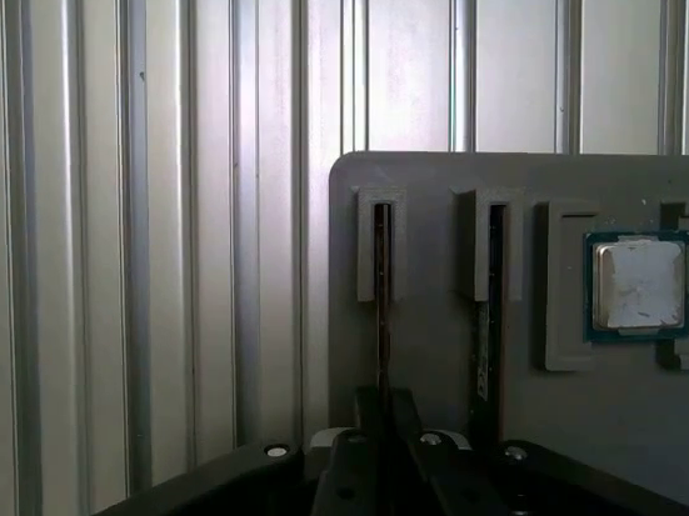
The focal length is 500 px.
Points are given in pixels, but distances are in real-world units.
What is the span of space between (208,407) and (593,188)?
0.517 feet

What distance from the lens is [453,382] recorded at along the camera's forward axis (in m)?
0.172

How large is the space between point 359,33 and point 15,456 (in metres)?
0.198

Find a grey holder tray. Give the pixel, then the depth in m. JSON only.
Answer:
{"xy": [449, 175], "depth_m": 0.169}

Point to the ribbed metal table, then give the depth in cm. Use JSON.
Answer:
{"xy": [136, 259], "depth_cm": 17.8}

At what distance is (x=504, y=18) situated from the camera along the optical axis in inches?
6.91

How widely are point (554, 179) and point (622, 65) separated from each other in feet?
0.174

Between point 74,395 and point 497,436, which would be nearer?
point 497,436

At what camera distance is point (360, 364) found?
0.171 m

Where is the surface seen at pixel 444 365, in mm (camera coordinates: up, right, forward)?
(-37, 35, 172)

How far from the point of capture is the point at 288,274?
0.587 ft

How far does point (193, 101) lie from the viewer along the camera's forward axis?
0.175 metres

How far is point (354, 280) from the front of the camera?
16.6cm

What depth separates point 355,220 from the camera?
16.3 cm

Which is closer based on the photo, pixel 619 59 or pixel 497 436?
pixel 497 436

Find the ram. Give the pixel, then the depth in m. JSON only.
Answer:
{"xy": [382, 295], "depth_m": 0.163}

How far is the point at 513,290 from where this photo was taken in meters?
0.152

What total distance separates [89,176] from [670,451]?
0.760 feet

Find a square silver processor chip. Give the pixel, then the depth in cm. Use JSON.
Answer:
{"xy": [637, 285], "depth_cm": 16.2}

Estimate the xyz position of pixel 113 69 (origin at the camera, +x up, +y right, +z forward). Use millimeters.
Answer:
(67, -82, 174)
